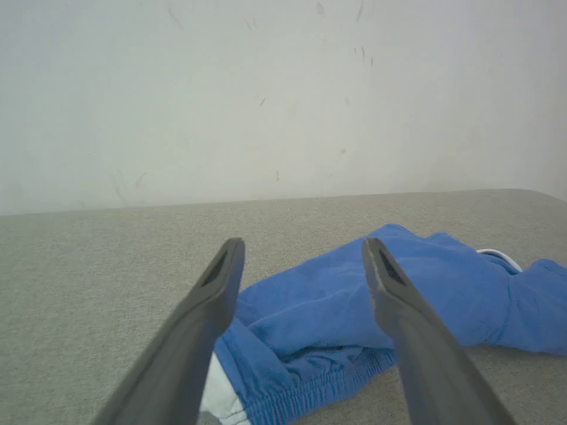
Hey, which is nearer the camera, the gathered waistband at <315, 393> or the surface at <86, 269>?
The gathered waistband at <315, 393> is closer.
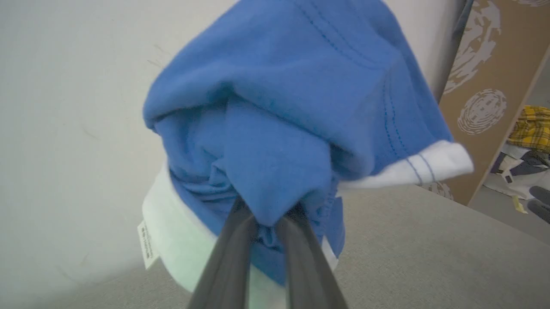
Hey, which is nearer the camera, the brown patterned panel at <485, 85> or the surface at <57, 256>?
The surface at <57, 256> is closer.
